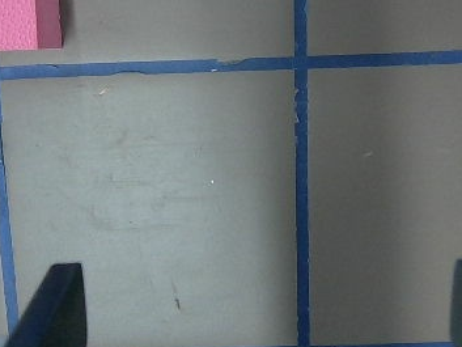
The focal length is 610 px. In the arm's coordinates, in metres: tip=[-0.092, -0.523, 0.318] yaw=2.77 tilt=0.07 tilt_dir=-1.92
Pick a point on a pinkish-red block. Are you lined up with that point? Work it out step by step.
Pinkish-red block: at (1, 1)
Where the gripper would land: (249, 116)
Gap right in the image ≈ -0.166 m
Gap up in the image ≈ 0.087 m
Image right, in the arm's axes = (cos(yaw), sin(yaw)) = (cos(2.77), sin(2.77)) = (-0.932, 0.363)
Image up, in the arm's axes = (-sin(yaw), cos(yaw)) = (-0.363, -0.932)
Move = gap right × image right + gap up × image up = -0.166 × (-0.932, 0.363) + 0.087 × (-0.363, -0.932) = (0.123, -0.141) m
Goal = tip + move = (-0.092, -0.523) + (0.123, -0.141) = (0.031, -0.664) m
Distance to move = √(0.123² + (-0.141)²) = 0.187 m
Lined up (within 0.02 m)? 0.187 ≥ 0.02, so no
